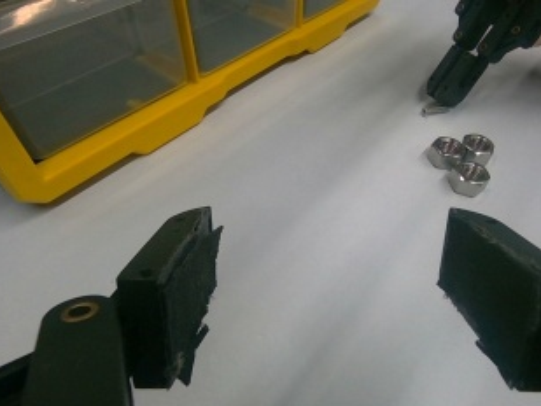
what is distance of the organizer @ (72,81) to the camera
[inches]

8.2 inches.

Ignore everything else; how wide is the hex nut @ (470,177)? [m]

0.023 meters.

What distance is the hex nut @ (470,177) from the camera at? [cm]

24.3 centimeters.

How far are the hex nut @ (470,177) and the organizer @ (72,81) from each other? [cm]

24.2 centimeters.

